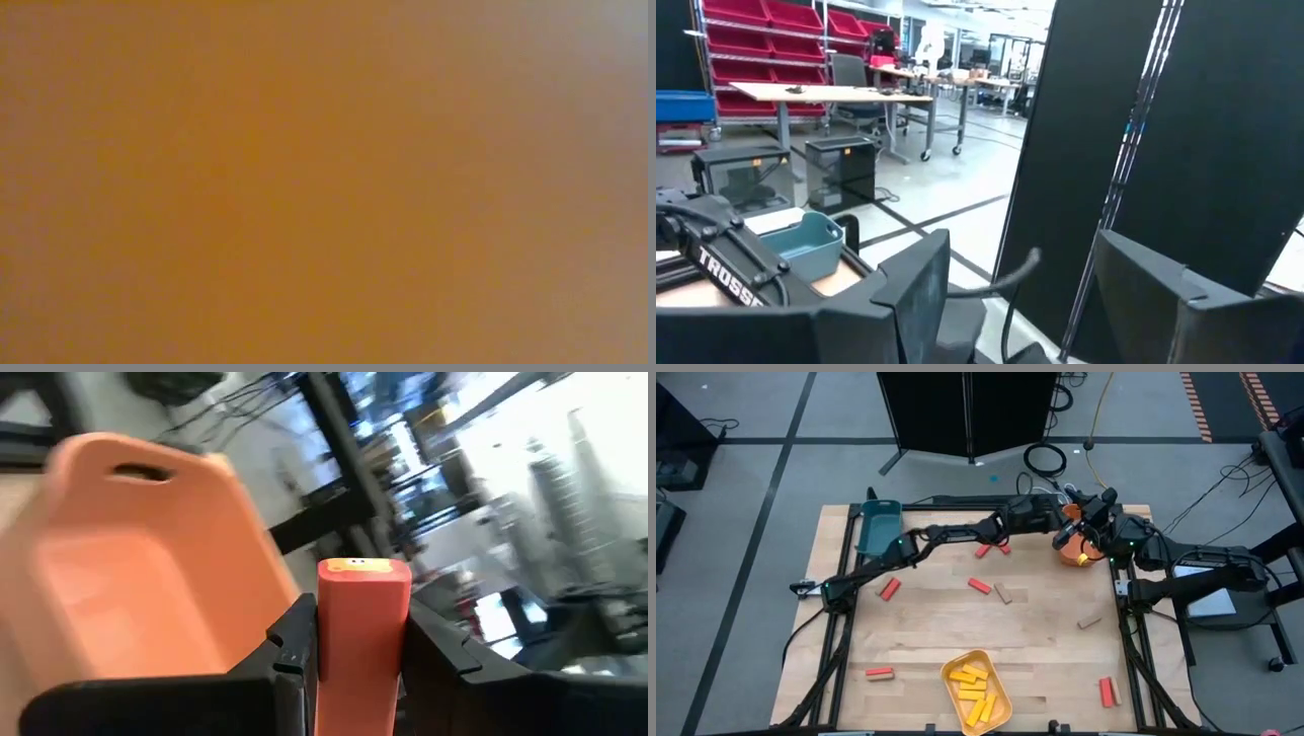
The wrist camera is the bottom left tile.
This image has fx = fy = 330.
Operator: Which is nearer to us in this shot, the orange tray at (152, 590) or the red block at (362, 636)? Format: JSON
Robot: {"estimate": "red block"}
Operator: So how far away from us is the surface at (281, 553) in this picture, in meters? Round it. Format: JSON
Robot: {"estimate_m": 0.94}
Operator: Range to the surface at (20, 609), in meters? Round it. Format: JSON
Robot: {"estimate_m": 0.13}
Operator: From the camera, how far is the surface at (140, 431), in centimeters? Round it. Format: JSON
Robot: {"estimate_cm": 171}
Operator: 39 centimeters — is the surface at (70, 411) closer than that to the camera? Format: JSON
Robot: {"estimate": true}
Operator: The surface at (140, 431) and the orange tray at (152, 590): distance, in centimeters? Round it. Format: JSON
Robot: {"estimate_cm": 184}
